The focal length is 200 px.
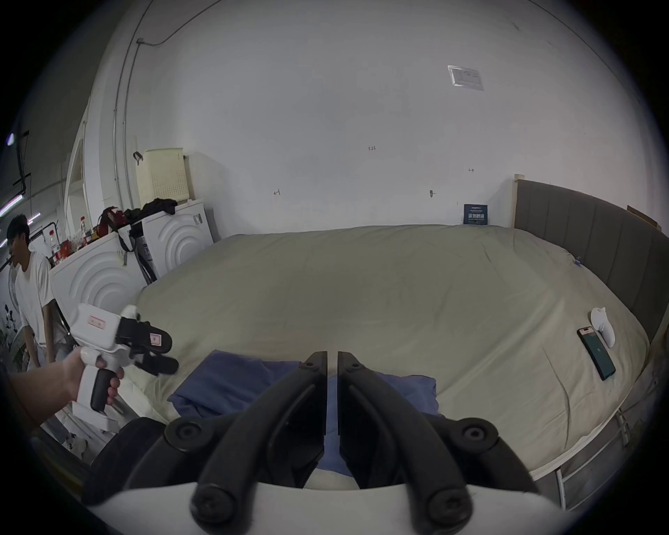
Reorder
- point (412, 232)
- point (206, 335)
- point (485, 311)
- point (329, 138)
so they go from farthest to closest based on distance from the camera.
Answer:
point (329, 138), point (412, 232), point (206, 335), point (485, 311)

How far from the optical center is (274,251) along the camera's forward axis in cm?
90.0

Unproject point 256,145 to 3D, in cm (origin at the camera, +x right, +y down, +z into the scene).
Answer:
(-52.7, -82.5, 110.5)

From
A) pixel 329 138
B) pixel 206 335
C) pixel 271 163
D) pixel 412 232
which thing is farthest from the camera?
pixel 271 163

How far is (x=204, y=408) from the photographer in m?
0.205

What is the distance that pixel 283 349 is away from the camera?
0.358 meters

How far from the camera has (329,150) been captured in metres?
1.055

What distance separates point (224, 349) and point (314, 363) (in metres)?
0.379

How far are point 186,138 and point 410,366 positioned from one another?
6.739 ft

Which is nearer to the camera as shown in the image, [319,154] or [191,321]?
[191,321]

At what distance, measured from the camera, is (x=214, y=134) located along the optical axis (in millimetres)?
1095

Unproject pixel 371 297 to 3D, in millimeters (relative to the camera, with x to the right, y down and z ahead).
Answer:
(91, 75, 482)

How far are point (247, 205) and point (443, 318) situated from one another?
1.397m

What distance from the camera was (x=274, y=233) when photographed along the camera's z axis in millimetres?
1251

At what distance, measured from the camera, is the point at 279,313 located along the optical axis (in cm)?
46.3

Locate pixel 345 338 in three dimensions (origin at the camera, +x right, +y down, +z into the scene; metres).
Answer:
(0.020, 0.138, 0.372)

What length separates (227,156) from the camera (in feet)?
3.827

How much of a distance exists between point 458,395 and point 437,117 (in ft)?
4.276

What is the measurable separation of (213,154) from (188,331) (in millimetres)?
1389

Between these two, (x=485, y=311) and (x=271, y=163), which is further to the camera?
(x=271, y=163)

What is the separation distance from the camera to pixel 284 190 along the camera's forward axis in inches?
47.79

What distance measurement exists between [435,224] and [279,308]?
0.978m

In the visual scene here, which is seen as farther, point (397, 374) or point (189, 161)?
point (189, 161)
